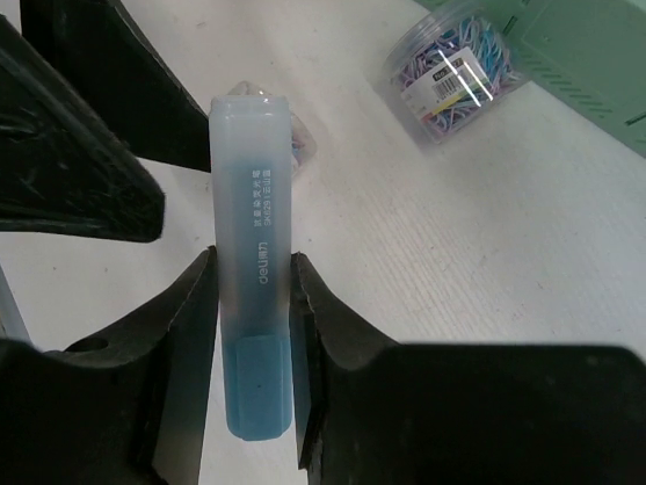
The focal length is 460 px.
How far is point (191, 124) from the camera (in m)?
0.165
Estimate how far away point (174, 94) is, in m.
0.161
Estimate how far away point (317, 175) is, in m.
0.282
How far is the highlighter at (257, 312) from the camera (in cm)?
14.4
